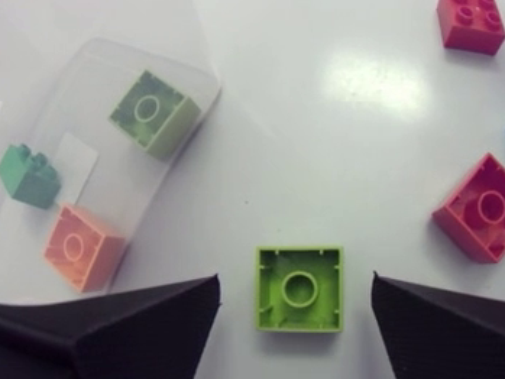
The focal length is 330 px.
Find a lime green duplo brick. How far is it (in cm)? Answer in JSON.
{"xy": [300, 272], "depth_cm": 11.5}
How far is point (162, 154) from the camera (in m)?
0.144
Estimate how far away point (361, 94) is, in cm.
15.0
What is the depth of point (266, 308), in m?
0.116
